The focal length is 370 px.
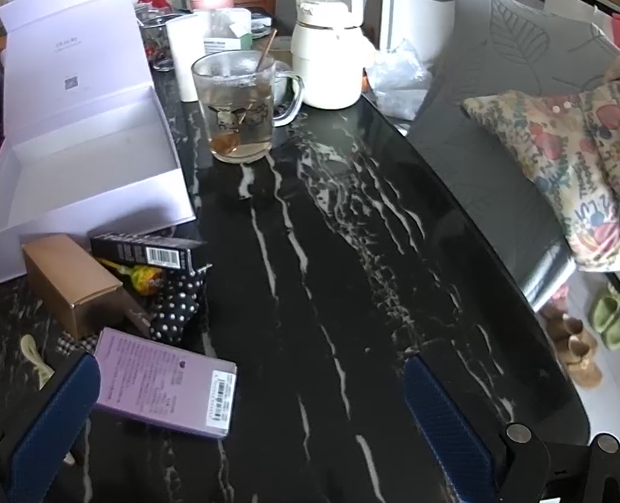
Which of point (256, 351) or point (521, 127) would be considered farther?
point (521, 127)

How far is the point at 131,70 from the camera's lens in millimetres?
411

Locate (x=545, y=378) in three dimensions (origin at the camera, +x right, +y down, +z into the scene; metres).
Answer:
(0.192, 0.100, 0.239)

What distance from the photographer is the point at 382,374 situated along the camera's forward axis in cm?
24.4

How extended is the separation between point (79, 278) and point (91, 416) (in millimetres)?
101

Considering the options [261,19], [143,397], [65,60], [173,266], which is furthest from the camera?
[261,19]

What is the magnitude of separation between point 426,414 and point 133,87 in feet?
1.594

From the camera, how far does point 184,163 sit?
39.4 cm

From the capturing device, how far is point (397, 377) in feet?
0.797

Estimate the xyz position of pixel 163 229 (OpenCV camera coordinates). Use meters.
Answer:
(-0.136, -0.020, 0.324)

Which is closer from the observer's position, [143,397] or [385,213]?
[143,397]

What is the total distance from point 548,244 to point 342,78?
33.9 cm

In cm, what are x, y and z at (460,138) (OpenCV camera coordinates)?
(24.6, -17.7, 53.8)

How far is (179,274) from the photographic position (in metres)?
0.266

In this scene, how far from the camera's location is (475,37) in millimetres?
485

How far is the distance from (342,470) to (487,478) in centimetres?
16.3

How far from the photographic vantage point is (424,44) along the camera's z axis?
1967 mm

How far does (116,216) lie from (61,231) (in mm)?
54

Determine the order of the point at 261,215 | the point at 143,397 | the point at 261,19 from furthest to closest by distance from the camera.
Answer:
the point at 261,19
the point at 261,215
the point at 143,397

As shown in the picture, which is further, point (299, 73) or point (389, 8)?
point (389, 8)

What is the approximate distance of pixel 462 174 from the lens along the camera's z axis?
1.750ft

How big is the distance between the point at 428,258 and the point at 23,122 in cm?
51.3

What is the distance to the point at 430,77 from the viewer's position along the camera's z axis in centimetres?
197.0
